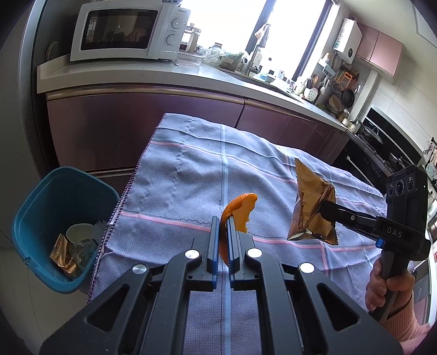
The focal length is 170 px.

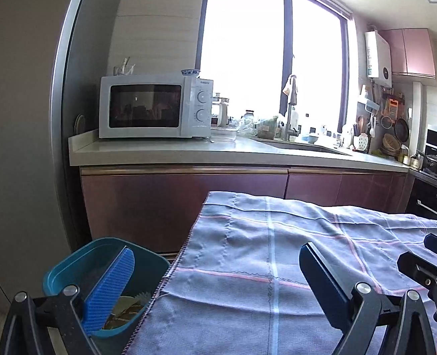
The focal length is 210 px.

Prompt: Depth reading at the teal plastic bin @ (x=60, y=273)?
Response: 24.9 centimeters

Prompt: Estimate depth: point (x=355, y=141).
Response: 151.7 centimeters

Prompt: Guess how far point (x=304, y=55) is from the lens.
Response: 136.1 centimeters

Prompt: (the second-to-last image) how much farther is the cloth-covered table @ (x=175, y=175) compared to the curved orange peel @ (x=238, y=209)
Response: 11.1 centimeters

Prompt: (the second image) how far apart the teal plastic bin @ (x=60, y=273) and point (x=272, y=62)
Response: 160.4 centimeters

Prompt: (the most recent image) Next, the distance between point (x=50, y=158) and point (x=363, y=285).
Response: 61.0 centimeters

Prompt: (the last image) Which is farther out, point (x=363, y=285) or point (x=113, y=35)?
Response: point (x=113, y=35)

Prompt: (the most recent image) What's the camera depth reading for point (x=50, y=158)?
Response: 40.0 centimeters

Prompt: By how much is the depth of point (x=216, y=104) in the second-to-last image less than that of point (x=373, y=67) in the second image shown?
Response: 74.6 centimeters

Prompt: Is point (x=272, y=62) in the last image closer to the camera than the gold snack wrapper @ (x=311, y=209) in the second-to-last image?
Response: no

